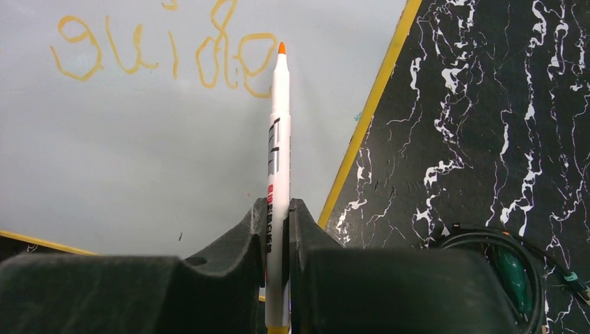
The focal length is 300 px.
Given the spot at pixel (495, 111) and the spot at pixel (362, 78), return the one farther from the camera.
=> spot at pixel (495, 111)
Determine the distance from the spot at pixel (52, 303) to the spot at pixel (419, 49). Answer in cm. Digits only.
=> 47.3
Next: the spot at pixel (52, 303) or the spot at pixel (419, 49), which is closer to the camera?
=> spot at pixel (52, 303)
